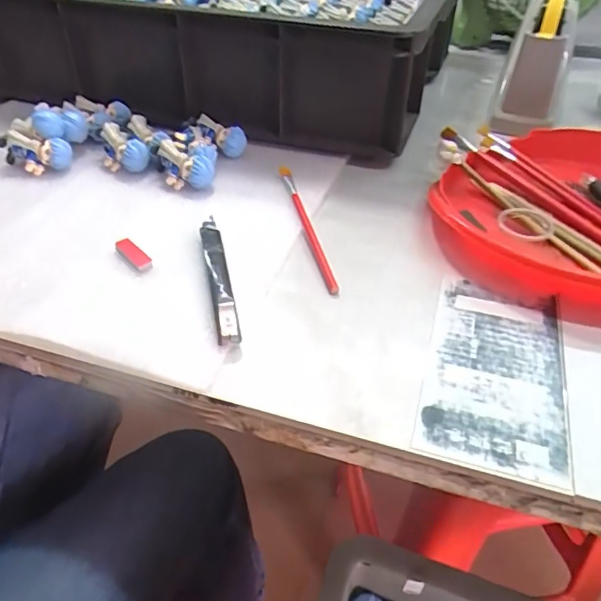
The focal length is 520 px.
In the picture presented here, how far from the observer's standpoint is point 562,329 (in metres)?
0.342

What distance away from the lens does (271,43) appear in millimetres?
460

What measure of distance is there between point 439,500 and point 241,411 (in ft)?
1.218

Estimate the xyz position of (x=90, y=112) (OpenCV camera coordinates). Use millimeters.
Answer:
(-218, -195, 537)

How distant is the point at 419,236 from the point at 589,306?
0.427 feet

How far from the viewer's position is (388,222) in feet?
1.410

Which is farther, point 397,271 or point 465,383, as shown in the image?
point 397,271

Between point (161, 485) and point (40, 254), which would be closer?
point (40, 254)

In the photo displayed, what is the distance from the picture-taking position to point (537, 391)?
0.990 ft

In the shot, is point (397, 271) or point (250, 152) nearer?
point (397, 271)

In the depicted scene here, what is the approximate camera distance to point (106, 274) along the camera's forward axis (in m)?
0.372

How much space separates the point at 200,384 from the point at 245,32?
356mm

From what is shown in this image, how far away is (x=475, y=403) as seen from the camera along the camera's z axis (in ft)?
0.964

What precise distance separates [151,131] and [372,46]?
0.718ft

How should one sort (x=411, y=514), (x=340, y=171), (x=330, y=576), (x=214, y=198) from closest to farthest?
(x=330, y=576), (x=214, y=198), (x=340, y=171), (x=411, y=514)

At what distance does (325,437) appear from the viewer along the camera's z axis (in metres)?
0.284

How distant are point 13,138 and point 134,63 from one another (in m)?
0.140

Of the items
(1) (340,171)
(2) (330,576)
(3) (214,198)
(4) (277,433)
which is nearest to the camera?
(4) (277,433)

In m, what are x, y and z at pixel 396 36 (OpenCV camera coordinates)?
(0.080, -0.218, 0.427)

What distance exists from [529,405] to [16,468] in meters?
0.460

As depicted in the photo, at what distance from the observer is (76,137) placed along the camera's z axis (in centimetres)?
51.1

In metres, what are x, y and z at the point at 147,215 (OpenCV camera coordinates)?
(-0.126, -0.070, 0.425)

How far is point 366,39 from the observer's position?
1.472 feet
